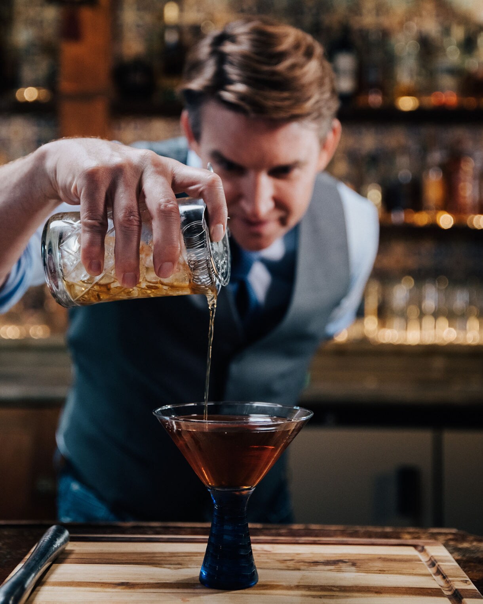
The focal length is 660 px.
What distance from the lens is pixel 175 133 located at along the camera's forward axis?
9.67ft

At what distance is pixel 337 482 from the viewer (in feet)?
7.18

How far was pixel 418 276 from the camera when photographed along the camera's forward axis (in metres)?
2.97

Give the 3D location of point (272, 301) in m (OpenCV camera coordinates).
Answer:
(0.07, 0.00, 1.50)

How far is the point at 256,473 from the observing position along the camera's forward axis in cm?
76

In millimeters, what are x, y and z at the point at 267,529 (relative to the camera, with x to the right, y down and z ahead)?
(37, 317, 917)

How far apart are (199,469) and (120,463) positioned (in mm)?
684

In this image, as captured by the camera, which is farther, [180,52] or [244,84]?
[180,52]

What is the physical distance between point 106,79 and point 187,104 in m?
1.59

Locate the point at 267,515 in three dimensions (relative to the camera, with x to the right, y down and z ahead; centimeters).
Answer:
(6, 48, 147)

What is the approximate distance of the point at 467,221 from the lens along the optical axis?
9.05 ft

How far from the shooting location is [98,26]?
2723 millimetres

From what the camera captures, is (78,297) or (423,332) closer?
(78,297)

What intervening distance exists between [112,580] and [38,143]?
2.63 m

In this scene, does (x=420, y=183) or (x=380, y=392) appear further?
(x=420, y=183)

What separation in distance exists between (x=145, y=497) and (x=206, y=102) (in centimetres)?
81

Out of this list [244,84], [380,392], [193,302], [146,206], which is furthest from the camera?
[380,392]

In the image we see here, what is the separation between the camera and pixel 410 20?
2961 mm

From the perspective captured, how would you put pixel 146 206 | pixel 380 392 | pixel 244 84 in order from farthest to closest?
pixel 380 392 > pixel 244 84 > pixel 146 206

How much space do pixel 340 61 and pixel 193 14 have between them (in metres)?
0.76

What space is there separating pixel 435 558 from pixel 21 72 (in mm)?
2857

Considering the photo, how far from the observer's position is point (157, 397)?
1.42 m

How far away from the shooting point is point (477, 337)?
2.79 m
